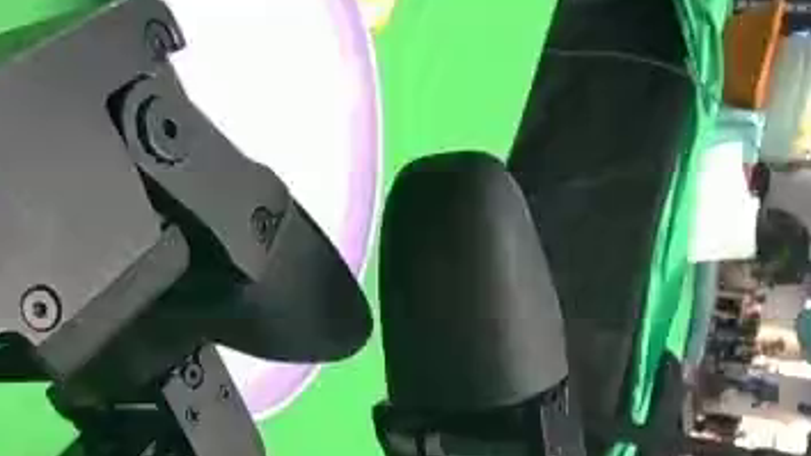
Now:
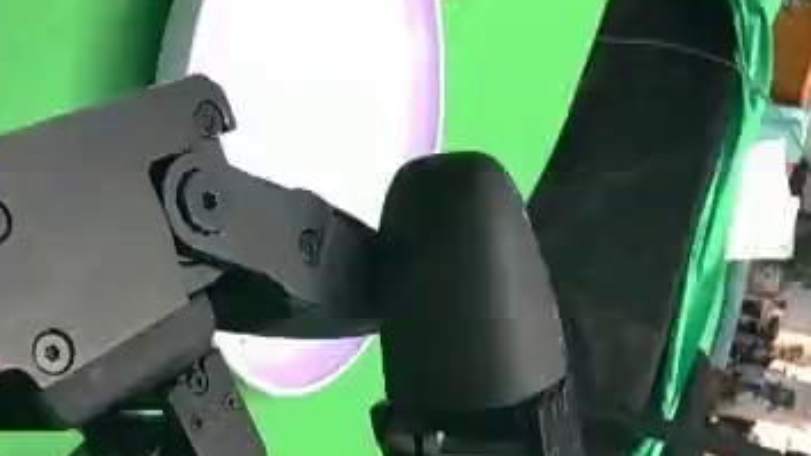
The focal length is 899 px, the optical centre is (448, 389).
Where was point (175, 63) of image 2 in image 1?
hidden
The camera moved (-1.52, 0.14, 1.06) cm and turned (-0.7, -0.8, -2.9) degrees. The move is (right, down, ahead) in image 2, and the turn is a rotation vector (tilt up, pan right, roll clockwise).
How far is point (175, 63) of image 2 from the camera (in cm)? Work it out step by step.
Match in image 1: hidden, so can't triangulate
Depth ≈ 22.9 cm
